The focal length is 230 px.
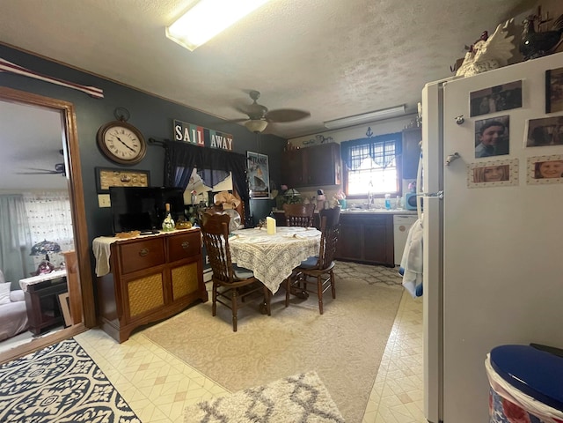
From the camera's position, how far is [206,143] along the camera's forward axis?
336 cm

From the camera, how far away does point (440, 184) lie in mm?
1100

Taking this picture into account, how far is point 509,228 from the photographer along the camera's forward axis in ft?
3.10

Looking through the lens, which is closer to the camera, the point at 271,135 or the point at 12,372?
the point at 12,372

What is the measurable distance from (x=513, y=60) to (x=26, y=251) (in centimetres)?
773

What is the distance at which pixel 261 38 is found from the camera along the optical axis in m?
1.84

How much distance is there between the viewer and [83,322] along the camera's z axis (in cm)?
228

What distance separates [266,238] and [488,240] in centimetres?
176

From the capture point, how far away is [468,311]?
1044 mm

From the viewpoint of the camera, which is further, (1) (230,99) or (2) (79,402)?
(1) (230,99)

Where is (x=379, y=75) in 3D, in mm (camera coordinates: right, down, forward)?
(1068, -1479, 2508)

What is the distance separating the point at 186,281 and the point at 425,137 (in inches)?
99.1

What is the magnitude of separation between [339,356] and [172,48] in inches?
110

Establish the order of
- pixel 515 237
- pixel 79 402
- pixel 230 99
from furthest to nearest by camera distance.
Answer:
pixel 230 99
pixel 79 402
pixel 515 237

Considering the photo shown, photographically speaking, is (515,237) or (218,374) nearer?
(515,237)

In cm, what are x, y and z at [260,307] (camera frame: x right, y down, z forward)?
(-22, 104, 248)

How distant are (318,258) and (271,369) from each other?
3.88 ft

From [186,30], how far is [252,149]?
257 centimetres

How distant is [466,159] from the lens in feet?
3.32

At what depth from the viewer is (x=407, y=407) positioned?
131cm

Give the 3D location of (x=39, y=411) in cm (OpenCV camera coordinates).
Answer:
(-146, 120, 139)

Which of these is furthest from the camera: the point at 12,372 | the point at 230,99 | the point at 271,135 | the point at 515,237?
the point at 271,135

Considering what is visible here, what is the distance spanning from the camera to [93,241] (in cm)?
220
